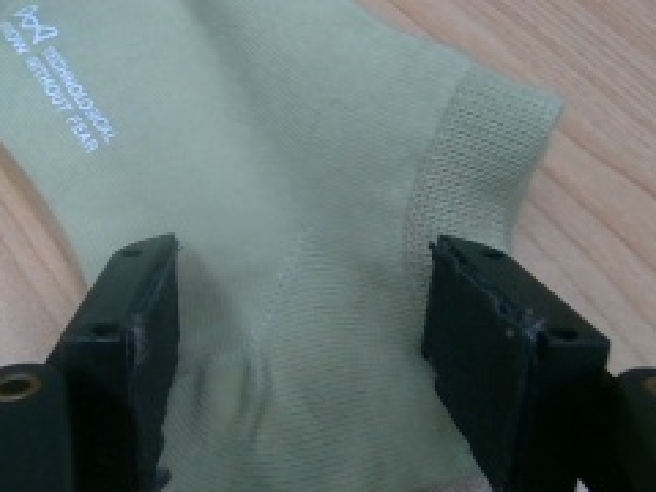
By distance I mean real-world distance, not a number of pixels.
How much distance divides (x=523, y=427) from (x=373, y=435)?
0.080 feet

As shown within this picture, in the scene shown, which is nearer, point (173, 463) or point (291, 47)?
point (173, 463)

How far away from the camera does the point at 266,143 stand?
0.377ft

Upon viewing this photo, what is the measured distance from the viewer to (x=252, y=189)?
0.10 m

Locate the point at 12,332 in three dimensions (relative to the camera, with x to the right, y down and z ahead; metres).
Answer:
(-0.060, 0.016, 0.105)

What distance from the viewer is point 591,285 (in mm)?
127

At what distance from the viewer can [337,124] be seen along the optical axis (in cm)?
11.6

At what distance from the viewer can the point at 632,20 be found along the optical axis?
159mm

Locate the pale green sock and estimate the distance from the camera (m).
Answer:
[269, 165], 0.108 m

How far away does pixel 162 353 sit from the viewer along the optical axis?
7.9 centimetres

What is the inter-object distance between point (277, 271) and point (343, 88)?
0.139 feet

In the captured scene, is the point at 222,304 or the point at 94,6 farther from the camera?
the point at 94,6

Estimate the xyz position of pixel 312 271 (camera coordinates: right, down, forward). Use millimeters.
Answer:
(-3, 4, 97)

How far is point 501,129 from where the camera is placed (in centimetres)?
11.0

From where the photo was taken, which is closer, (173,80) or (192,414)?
(192,414)

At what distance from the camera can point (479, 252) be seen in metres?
0.09

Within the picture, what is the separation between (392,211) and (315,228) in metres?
0.01
